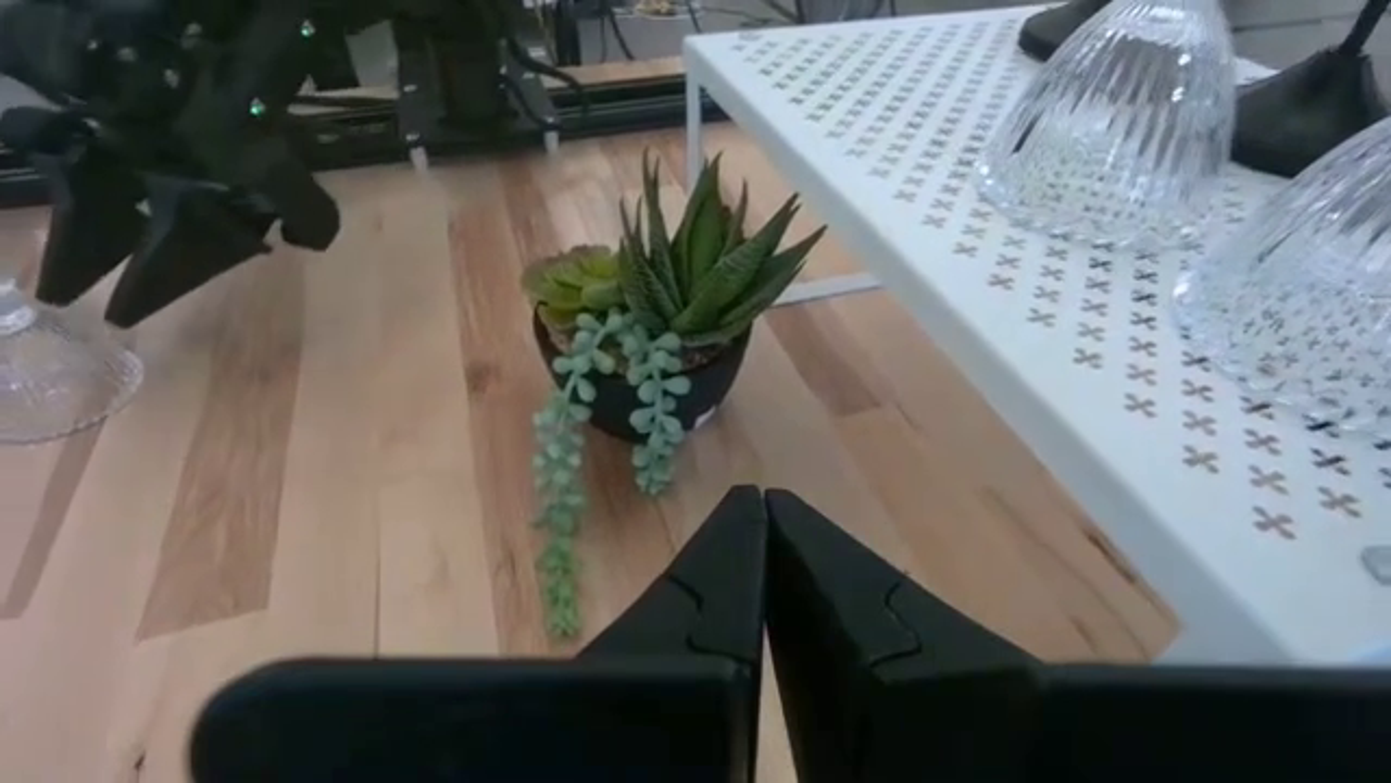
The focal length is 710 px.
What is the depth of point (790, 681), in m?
0.085
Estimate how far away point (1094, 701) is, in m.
0.036
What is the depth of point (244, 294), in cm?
43.3
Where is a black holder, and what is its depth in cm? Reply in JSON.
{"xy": [1316, 105], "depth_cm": 22.6}
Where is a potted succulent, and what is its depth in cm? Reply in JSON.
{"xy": [648, 305], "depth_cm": 28.8}
